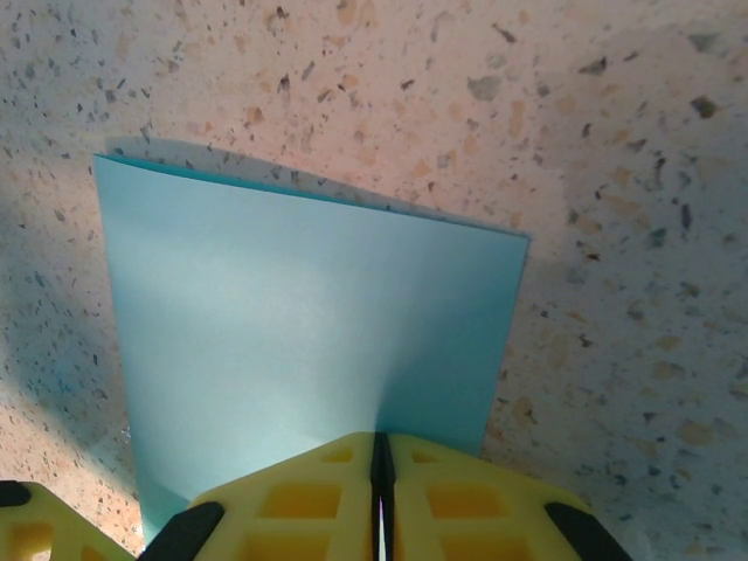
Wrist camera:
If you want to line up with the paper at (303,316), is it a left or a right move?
Left
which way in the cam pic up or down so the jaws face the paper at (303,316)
Up
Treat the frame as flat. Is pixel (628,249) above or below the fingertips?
Above
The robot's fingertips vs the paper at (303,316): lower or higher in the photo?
Lower
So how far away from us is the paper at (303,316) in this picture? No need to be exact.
4 inches
